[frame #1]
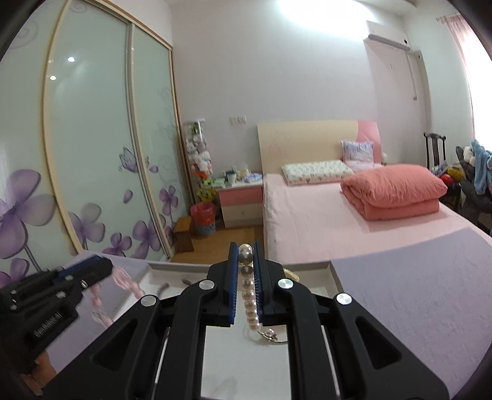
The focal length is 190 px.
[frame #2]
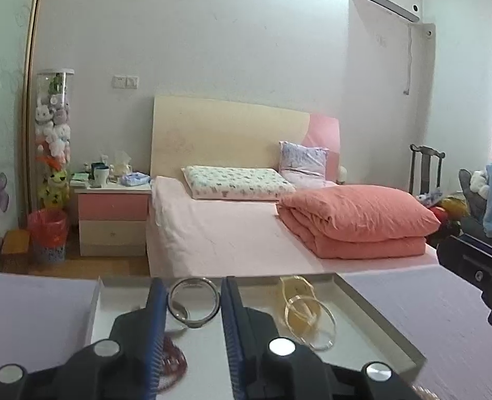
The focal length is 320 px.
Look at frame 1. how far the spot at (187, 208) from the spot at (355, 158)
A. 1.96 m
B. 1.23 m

A

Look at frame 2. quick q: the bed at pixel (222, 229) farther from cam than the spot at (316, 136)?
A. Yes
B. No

B

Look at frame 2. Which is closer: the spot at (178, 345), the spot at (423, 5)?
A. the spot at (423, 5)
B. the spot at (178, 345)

B

